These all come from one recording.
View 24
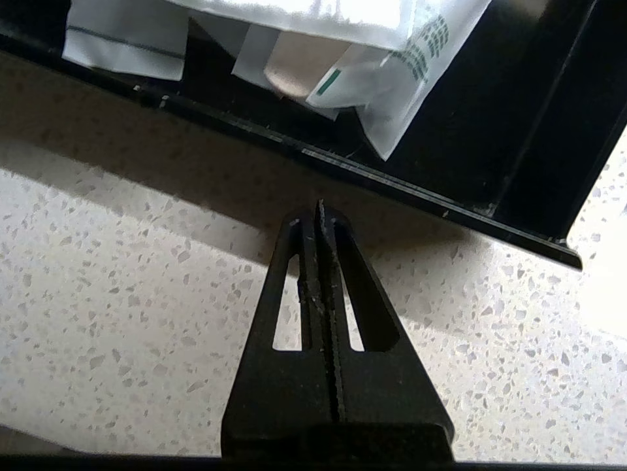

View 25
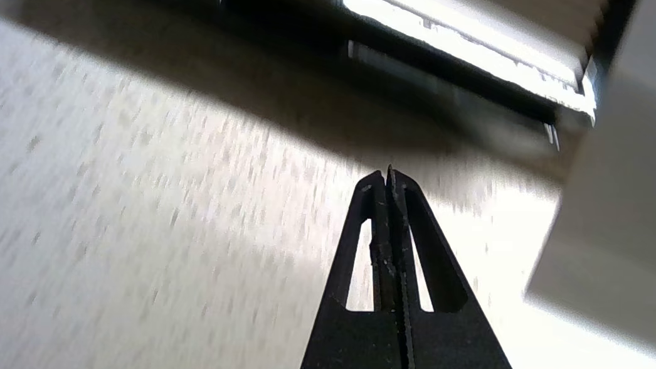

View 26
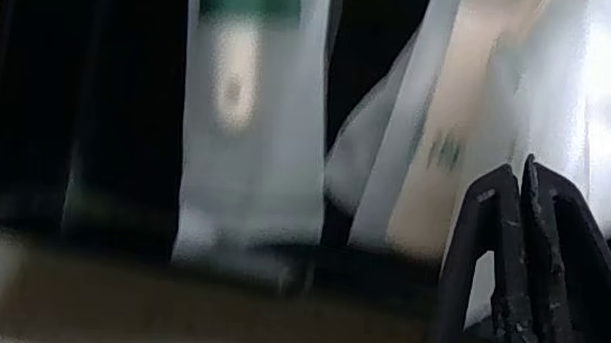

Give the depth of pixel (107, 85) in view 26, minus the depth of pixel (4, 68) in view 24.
7.5 cm

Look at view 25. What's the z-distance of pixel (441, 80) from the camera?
15.2 cm

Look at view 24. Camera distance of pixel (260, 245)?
16.8 cm

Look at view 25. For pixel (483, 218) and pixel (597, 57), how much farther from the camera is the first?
6.4 cm

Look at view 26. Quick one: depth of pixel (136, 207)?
22.3 cm

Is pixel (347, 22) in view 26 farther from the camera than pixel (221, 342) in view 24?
yes

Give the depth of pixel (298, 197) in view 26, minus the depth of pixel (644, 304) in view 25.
-12.7 cm

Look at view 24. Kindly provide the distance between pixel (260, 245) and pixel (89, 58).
8.9 cm

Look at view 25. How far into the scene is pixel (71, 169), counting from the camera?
19.5 cm

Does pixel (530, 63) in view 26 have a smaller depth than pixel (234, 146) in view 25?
yes

